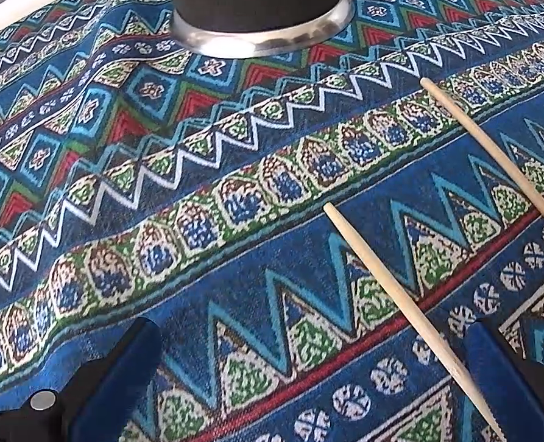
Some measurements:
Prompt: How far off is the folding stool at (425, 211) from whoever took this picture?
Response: Can't see any folding stool

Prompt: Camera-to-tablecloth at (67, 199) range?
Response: 5.9 inches

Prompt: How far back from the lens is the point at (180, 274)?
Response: 5.1 inches

